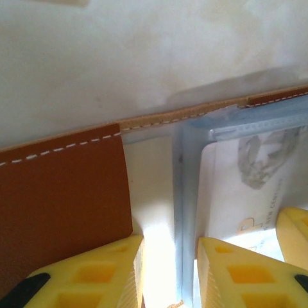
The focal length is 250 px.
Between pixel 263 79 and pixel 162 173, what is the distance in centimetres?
4.6

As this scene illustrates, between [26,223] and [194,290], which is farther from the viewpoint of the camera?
[194,290]

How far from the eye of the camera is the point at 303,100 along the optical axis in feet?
0.284

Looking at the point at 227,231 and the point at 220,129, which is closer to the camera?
the point at 220,129

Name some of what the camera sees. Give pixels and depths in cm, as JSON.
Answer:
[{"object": "pale credit card", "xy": [270, 174], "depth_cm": 8.4}]

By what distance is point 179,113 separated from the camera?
0.073m

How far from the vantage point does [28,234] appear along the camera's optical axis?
0.069 metres

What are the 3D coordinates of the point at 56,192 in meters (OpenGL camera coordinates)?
(-0.025, -0.010, -0.067)

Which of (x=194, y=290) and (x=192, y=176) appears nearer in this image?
(x=192, y=176)

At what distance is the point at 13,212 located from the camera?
6.5cm

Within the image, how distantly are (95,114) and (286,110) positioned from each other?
0.198 feet

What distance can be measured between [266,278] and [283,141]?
0.041 m

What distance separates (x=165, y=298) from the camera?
4.51 inches

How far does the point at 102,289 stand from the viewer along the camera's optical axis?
0.058 m

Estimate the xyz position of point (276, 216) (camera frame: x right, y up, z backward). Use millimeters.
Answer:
(50, -25, -99)

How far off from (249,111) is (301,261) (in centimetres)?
5.3

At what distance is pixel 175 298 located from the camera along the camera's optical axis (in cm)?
11.8

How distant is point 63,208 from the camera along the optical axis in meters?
0.070
